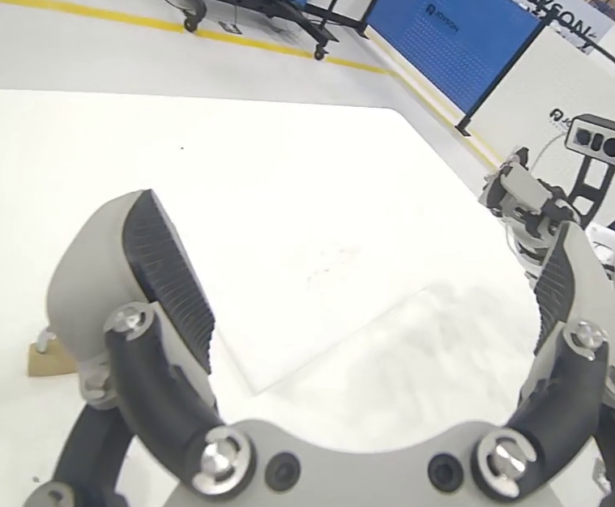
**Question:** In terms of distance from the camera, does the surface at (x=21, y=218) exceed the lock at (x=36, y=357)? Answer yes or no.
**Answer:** yes

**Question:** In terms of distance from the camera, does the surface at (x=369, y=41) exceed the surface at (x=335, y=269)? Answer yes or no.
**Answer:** yes

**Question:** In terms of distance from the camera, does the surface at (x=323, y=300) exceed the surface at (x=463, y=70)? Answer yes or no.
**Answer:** no

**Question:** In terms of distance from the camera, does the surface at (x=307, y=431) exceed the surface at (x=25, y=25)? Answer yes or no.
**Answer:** no

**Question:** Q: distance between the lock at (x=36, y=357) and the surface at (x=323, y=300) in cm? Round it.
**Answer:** 25 centimetres

